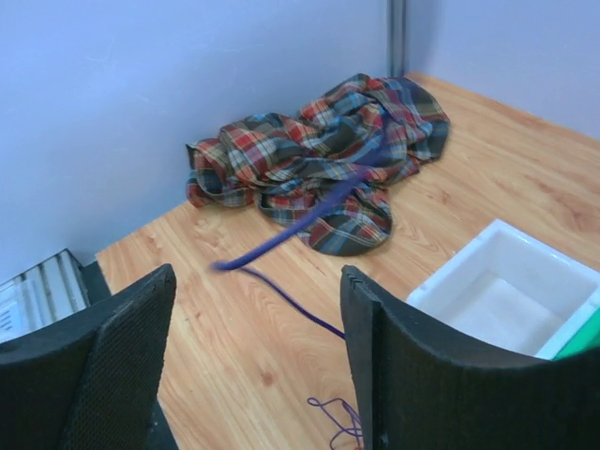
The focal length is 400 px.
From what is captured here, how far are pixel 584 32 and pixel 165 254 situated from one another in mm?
661

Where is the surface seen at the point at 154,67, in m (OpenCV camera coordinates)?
(-0.213, -0.229, 0.571)

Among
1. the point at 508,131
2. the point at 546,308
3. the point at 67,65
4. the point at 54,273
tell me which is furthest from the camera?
the point at 508,131

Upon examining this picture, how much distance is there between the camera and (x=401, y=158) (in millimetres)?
588

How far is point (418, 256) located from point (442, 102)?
35.4 centimetres

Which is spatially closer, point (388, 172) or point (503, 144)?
point (388, 172)

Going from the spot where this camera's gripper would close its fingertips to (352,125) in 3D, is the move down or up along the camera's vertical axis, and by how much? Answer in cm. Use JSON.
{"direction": "up", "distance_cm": 16.5}

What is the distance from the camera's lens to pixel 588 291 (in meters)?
0.40

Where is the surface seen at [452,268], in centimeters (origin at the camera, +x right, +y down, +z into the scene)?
(15.4, 4.4, 42.0)

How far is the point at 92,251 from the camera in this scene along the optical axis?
672 mm

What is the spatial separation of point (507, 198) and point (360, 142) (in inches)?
8.56

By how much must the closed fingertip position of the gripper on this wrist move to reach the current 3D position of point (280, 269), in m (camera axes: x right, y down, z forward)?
(-0.012, 0.042, 0.402)

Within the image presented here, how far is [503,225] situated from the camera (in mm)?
446

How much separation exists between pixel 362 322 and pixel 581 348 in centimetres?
32.7

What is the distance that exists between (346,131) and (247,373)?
359 millimetres

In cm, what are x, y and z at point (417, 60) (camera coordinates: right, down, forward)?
(23.4, -32.9, 81.8)

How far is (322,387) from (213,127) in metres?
0.46

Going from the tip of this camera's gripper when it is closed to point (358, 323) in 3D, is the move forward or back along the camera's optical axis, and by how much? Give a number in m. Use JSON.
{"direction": "back", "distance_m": 0.031}

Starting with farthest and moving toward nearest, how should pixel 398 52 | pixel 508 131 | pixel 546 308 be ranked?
pixel 398 52
pixel 508 131
pixel 546 308

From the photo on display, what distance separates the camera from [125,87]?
56.0cm

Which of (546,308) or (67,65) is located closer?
(546,308)

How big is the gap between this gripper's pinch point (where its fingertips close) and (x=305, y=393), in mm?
329

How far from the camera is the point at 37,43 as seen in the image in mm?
471

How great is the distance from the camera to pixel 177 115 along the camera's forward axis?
2.071 ft

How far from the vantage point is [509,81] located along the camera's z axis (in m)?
0.68

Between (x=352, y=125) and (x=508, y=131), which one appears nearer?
(x=352, y=125)

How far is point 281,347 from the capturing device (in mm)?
474
